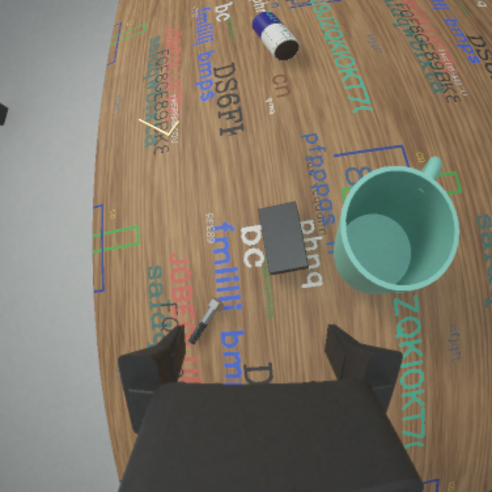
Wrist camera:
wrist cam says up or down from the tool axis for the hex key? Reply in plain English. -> Looks like up.
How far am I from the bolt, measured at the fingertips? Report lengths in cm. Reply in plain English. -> Distance is 12.2 centimetres.
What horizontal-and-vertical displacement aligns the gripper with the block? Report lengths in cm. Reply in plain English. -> Needs 2.8 centimetres to the right and 3.2 centimetres up to point at the block.
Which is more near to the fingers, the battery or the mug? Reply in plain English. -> closer: the mug
